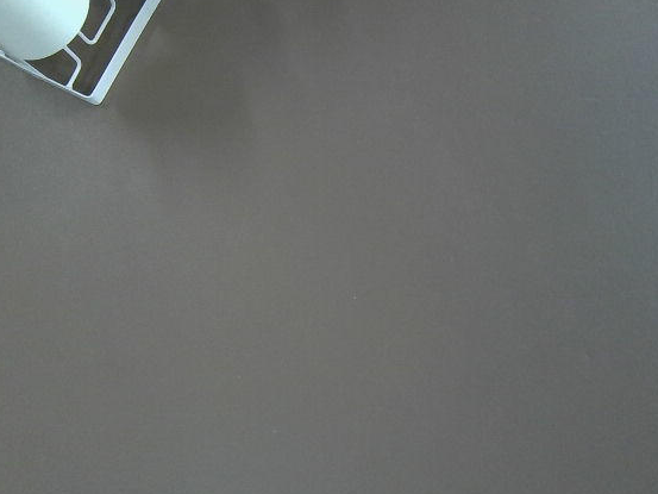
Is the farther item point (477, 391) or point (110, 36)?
point (110, 36)

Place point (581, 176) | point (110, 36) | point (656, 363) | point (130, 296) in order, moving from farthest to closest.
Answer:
point (110, 36) → point (130, 296) → point (581, 176) → point (656, 363)

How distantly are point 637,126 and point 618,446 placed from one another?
0.228 metres

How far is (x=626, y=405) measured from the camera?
374mm

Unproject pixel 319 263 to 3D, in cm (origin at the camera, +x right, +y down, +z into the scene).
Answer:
(-0.7, 1.3, 42.2)

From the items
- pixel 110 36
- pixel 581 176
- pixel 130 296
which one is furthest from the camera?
pixel 110 36

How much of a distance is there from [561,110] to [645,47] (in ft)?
0.261

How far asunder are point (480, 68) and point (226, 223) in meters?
0.232

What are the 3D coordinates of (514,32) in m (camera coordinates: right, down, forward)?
(0.145, -0.167, 0.434)

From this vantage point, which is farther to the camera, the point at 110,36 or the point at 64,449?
the point at 110,36

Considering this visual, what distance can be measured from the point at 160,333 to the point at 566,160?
33.5 centimetres

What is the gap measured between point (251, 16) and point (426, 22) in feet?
0.479

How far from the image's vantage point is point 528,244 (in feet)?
1.321

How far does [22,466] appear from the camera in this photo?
42.6cm

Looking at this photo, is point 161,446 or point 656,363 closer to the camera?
point 656,363

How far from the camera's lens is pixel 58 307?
0.445 metres

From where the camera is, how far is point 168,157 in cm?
45.6

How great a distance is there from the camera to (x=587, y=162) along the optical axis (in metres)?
0.408

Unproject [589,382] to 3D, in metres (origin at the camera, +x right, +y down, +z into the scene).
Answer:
(0.179, 0.093, 0.380)

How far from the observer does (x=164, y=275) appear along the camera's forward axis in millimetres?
438

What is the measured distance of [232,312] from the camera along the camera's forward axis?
425 millimetres

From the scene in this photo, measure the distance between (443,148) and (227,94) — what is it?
18.1 centimetres

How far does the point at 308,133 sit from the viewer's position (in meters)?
0.443
